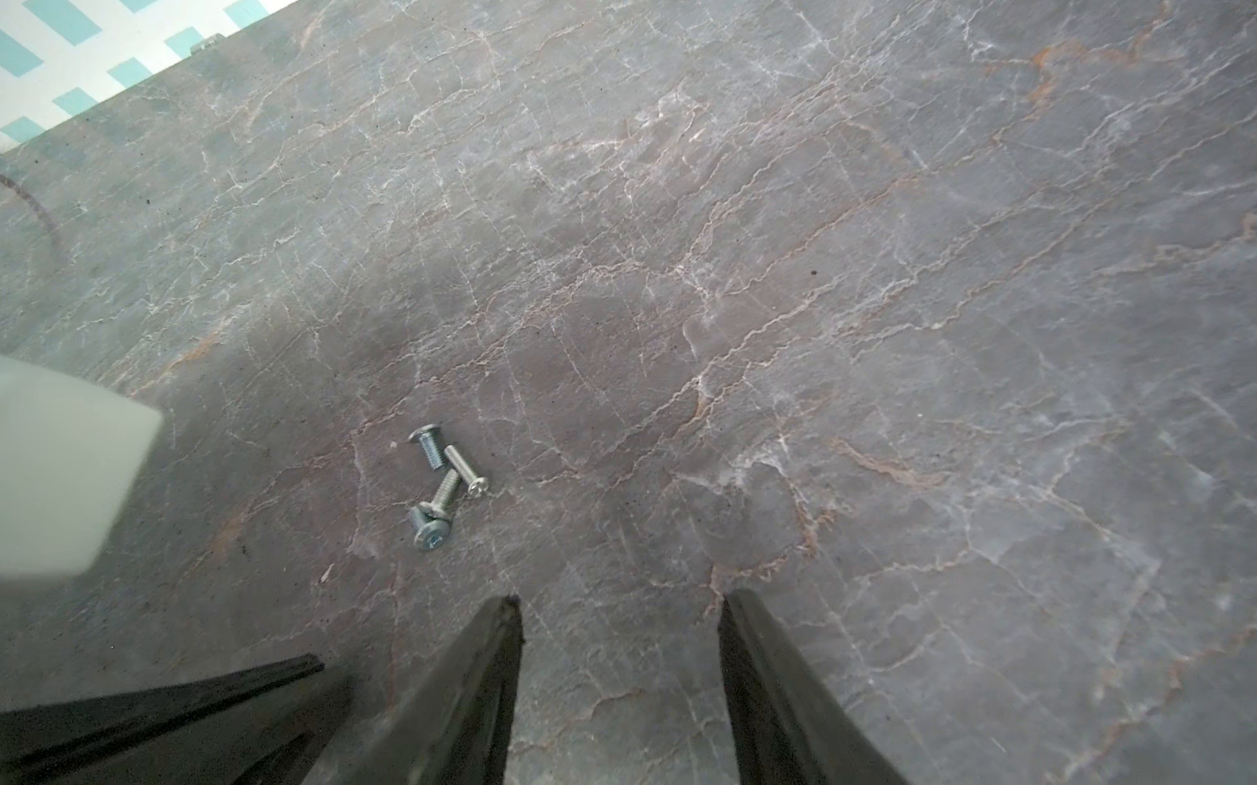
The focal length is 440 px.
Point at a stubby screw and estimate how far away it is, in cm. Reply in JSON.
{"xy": [478, 483], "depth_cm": 15.8}
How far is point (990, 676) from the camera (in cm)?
10.8
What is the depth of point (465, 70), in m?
0.253
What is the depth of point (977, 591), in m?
0.115
